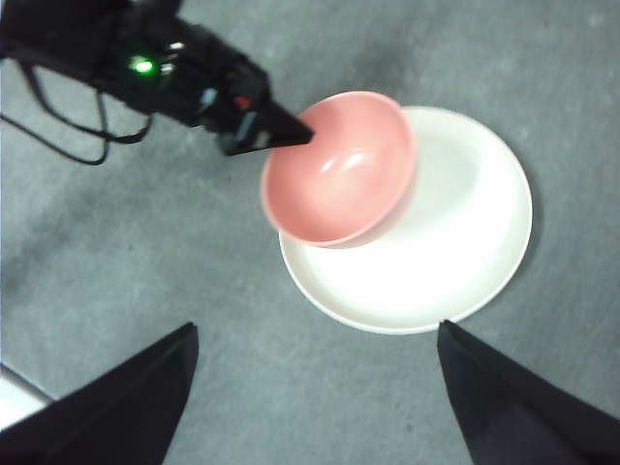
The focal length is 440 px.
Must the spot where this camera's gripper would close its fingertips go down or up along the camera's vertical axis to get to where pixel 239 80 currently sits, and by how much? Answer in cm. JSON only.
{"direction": "up", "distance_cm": 12.9}

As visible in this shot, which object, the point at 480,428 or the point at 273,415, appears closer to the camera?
the point at 480,428

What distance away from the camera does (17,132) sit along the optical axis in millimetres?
584

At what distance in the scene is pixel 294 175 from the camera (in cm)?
36.4

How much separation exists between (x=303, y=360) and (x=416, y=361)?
0.290 ft

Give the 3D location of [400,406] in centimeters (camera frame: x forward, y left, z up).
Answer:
(31.8, -6.0, -12.7)

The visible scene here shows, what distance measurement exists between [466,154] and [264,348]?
0.24 m

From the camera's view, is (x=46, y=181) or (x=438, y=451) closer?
(x=438, y=451)

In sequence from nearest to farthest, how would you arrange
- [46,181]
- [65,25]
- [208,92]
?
[65,25] < [208,92] < [46,181]

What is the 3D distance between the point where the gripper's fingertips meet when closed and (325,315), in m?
0.24

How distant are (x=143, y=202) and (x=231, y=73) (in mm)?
235

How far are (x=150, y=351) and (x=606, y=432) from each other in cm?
9.2

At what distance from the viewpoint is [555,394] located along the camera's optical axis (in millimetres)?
82

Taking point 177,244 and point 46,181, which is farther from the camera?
point 46,181

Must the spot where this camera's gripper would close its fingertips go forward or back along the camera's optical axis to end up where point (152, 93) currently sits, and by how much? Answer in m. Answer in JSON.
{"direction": "forward", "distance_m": 0.148}

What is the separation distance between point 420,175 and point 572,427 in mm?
330

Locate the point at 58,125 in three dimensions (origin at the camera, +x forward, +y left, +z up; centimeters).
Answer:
(56.5, 33.4, 13.6)

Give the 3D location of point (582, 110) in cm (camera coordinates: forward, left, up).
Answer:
(37.4, -22.6, 10.3)

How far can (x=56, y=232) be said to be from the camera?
1.594 feet

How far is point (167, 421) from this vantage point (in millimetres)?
103

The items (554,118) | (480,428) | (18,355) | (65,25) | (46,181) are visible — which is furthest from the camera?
(46,181)

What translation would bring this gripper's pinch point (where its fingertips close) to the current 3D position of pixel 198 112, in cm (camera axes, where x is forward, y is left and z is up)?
(16.4, 7.9, 10.7)

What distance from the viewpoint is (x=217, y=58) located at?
0.914 ft

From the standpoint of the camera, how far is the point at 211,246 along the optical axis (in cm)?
42.1

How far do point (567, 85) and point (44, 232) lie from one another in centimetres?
55.3

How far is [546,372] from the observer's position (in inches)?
11.86

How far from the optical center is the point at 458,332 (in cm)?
11.1
